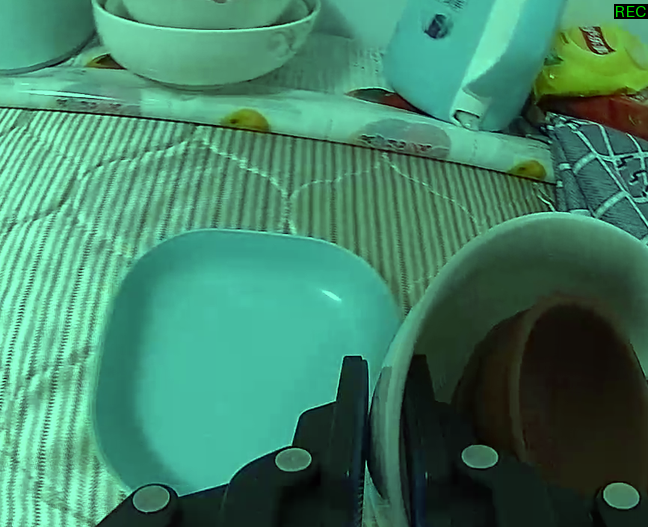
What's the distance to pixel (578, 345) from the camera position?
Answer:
120 millimeters
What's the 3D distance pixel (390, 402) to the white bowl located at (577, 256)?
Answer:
81 millimeters
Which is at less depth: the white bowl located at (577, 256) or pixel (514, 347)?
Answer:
pixel (514, 347)
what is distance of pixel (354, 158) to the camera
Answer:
357 millimeters
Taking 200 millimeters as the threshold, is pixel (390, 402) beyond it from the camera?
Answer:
nope
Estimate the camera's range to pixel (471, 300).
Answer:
118 millimeters
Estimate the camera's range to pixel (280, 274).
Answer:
249 millimeters
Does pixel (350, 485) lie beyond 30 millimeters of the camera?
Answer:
yep
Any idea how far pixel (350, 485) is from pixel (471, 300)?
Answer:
63 millimeters
